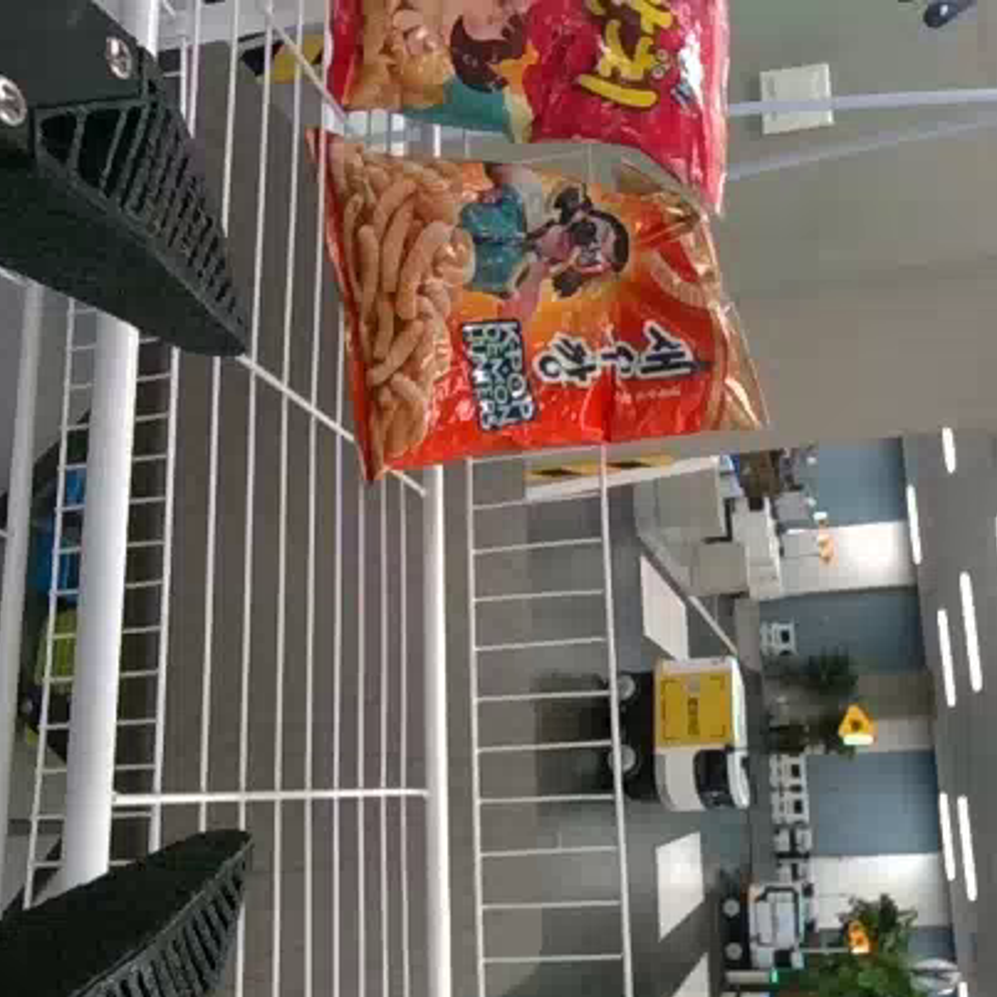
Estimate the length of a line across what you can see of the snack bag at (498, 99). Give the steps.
True size ≈ 21.1 cm
Opposite edges: (334, 96), (722, 105)
Size in pixels = √((722 − 334)² + (105 − 96)²) = 388 px
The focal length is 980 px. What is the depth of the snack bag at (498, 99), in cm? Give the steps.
Depth = focal length × true size / size in pixels = 980 × 21.1 / 388 = 53.3 cm
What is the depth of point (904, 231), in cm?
157.4
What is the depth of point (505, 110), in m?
0.505
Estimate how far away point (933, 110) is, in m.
1.616
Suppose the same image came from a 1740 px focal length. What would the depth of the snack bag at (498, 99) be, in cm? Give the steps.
Depth = focal length × true size / size in pixels = 1740 × 21.1 / 388 = 94.6 cm
